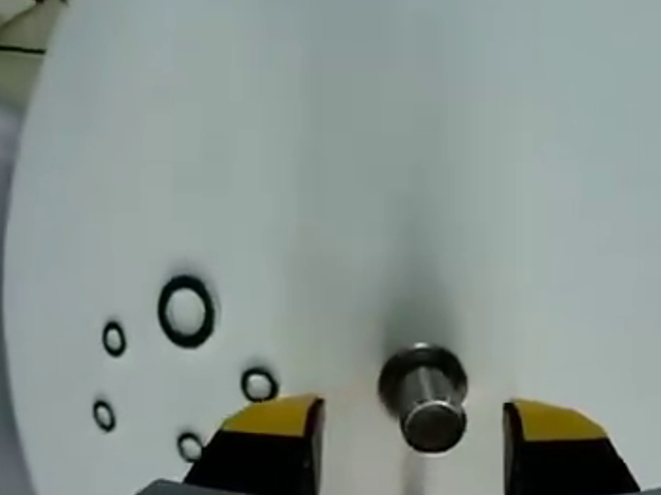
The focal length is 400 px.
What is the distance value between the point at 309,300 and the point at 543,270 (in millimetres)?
104

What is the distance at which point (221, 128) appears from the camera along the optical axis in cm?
19.4

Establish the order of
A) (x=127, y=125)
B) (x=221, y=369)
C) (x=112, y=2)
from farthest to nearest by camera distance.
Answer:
(x=112, y=2) > (x=127, y=125) > (x=221, y=369)

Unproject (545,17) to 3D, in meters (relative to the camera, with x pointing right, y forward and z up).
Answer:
(0.115, 0.172, 0.129)

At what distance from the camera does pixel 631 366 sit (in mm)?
144

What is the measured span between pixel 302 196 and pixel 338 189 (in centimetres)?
1.7

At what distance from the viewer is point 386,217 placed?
0.569 feet

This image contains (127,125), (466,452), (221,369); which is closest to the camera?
(466,452)

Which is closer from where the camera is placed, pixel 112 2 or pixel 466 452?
pixel 466 452

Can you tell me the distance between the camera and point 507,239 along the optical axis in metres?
0.163

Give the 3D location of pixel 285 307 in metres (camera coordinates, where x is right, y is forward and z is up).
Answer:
(-0.020, 0.177, -0.027)

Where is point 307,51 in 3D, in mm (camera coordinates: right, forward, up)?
(-15, 192, 102)

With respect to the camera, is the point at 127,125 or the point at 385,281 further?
the point at 127,125

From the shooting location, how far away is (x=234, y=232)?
18.6cm

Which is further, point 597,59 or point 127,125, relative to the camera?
point 127,125

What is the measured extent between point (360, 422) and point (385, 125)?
0.136 metres

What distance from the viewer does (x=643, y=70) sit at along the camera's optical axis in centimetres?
15.9

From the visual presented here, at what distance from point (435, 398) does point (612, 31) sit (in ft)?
0.732

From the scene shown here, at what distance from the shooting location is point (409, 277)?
0.553 ft

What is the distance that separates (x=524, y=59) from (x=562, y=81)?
2.3 centimetres

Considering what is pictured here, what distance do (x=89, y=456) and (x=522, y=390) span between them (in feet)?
0.805

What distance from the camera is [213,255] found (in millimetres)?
186

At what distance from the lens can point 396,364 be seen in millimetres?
164
